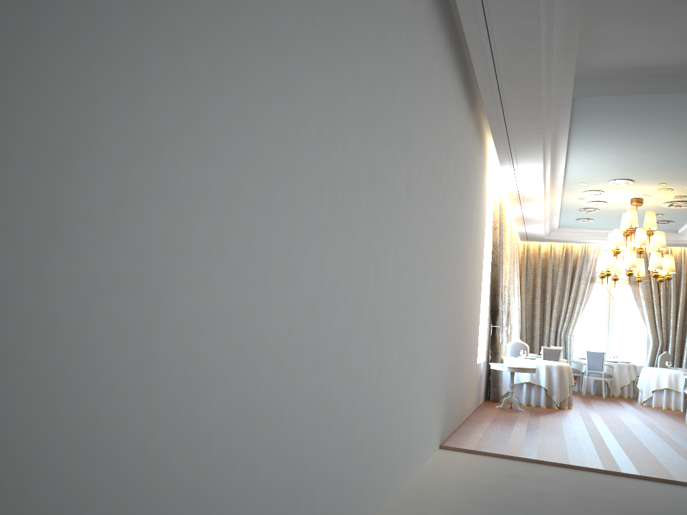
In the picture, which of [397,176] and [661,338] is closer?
[397,176]

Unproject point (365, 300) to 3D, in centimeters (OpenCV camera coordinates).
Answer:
(14, 26, 370)

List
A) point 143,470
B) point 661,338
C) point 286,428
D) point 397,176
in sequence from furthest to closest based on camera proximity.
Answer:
point 661,338, point 397,176, point 286,428, point 143,470

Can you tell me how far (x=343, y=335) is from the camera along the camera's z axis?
3328mm

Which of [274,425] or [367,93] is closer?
[274,425]

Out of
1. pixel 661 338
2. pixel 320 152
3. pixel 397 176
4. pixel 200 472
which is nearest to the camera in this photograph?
pixel 200 472

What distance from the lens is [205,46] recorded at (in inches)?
75.0

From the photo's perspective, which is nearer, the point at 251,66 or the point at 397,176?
the point at 251,66

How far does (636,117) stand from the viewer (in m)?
7.93

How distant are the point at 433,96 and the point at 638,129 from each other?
4.47m

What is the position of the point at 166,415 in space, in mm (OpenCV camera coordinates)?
(-535, 478, 1800)

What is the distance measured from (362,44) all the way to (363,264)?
4.21 feet

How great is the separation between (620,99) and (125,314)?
738 centimetres

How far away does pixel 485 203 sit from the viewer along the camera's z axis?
32.8ft

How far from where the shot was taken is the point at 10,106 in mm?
1235

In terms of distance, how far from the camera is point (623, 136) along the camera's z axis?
871 cm

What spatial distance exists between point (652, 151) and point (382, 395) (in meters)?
7.32

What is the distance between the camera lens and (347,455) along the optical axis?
351 cm

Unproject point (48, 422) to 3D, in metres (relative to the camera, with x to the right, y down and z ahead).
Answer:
(-0.68, 0.38, 1.37)

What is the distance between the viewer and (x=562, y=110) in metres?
7.81

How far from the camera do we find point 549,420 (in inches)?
374

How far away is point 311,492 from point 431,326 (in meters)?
3.11

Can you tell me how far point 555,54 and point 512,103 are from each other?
3.42 ft
